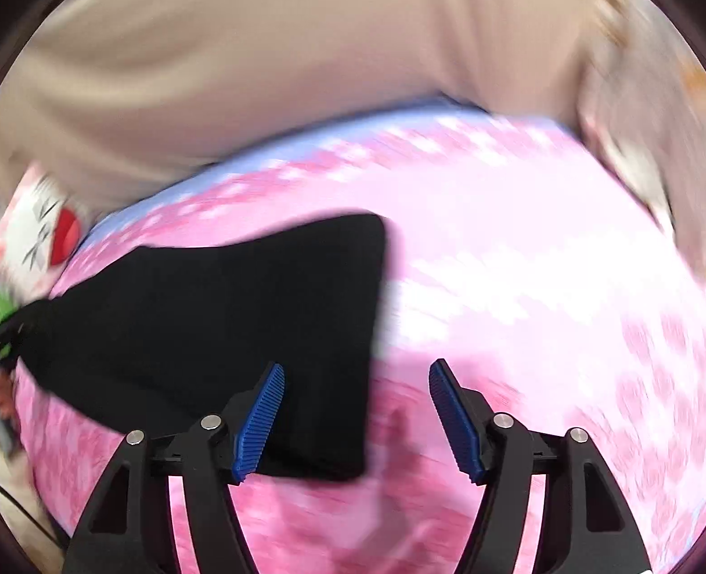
camera depth of point (358, 199): 268 mm
d(point (358, 199), point (217, 160)): 385 mm
point (124, 247) range from camera: 372 mm
point (304, 286) camera depth: 182 mm
depth reading for point (344, 467): 115 mm
point (505, 108) z-depth: 349 mm
point (417, 206) camera range: 240 mm
